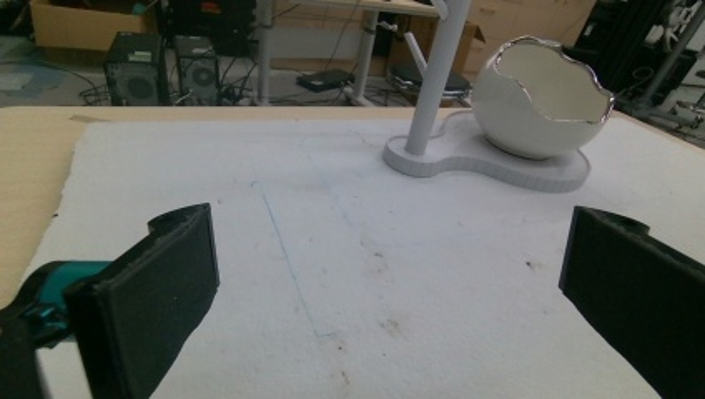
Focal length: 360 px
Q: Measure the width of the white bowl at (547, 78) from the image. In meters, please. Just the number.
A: 0.125
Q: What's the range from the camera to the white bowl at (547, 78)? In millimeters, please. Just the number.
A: 408
